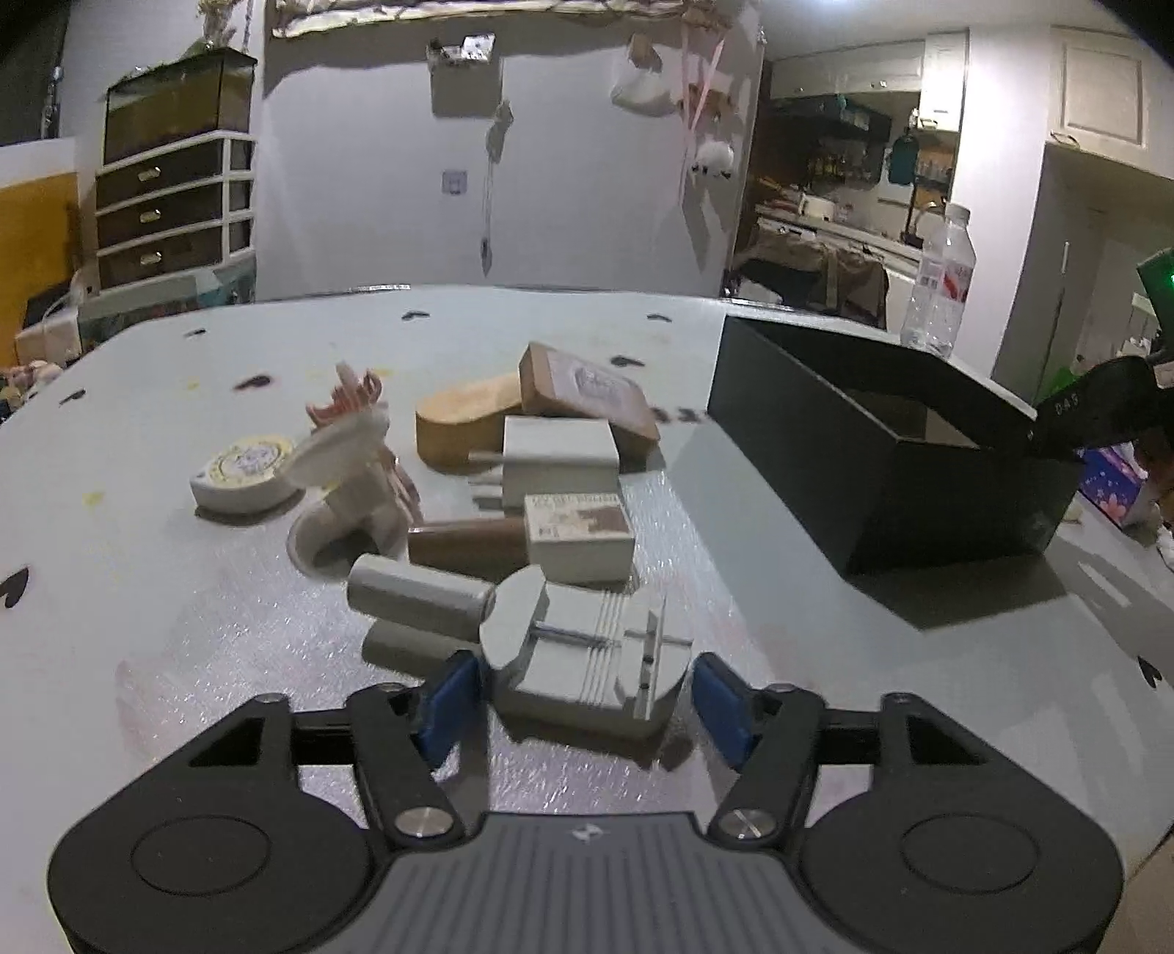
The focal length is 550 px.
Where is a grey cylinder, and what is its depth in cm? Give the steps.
Pixel: (419, 591)
Edges: (412, 628), (427, 568)
Size in pixels = √((427 - 412)² + (628 - 568)²) = 62 px
True size ≈ 1.9 cm
Distance from the camera = focal length · true size / size in pixels = 550 · 1.9 / 62 = 16.9 cm
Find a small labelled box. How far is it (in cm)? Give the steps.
Pixel: (580, 533)
Edges: (527, 540), (634, 540)
Size in pixels = 634 - 527 = 107 px
True size ≈ 3.9 cm
Distance from the camera = focal length · true size / size in pixels = 550 · 3.9 / 107 = 20.0 cm
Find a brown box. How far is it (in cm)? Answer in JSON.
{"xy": [588, 393], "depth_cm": 27.6}
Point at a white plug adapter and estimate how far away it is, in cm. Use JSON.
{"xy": [558, 463], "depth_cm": 22.9}
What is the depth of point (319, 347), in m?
0.40
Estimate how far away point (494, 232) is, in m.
1.07
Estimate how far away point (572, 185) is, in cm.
102.8
